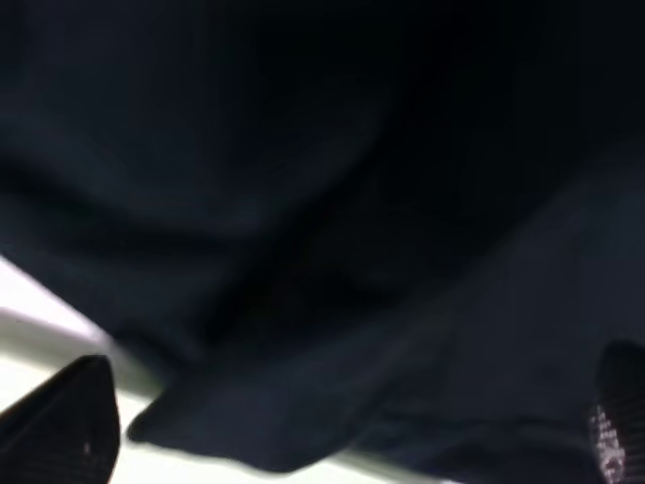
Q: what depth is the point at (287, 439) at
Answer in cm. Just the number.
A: 22.2
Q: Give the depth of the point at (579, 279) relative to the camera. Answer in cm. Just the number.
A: 20.9
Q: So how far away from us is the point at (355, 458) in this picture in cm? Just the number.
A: 23.9
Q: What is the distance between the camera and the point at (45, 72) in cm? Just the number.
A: 17.4
